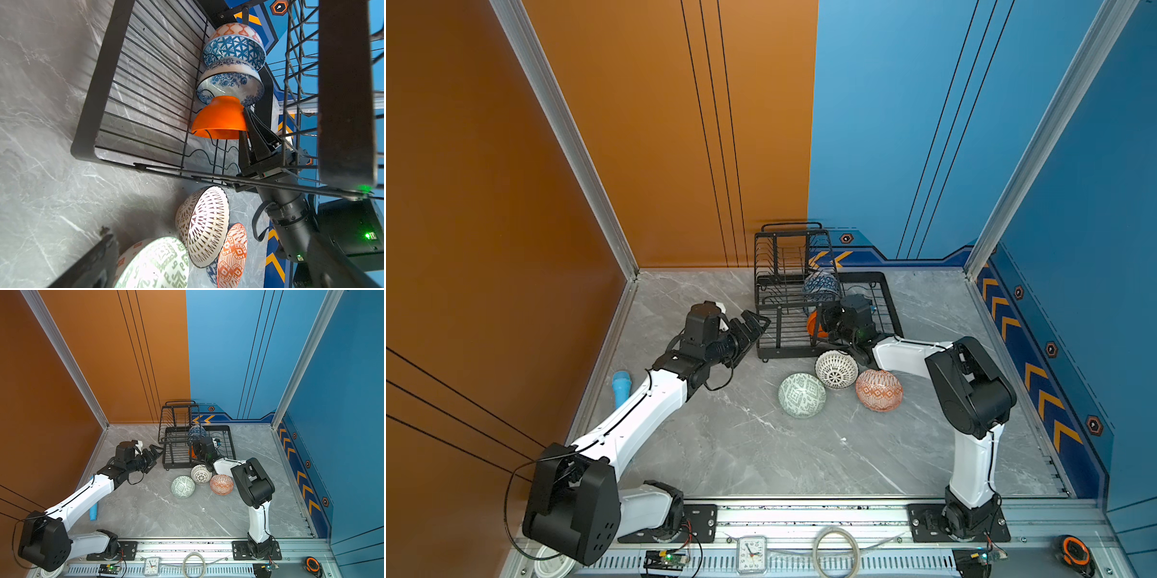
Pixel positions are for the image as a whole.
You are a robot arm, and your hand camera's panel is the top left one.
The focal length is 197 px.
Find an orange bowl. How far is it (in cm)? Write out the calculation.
Pixel: (218, 118)
Edges: (195, 117), (243, 117)
Size in pixels = 243 - 195 = 48 px
Actual size: about 7.2 cm
Depth = focal length * actual size / size in pixels = 197 * 7.2 / 48 = 29.6 cm
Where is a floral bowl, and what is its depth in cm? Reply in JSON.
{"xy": [229, 82], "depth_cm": 34.4}
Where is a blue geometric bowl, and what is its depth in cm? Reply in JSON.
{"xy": [233, 49], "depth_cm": 32.7}
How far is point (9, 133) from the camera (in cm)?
17.0
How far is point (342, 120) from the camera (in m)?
0.075
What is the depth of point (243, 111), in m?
0.292
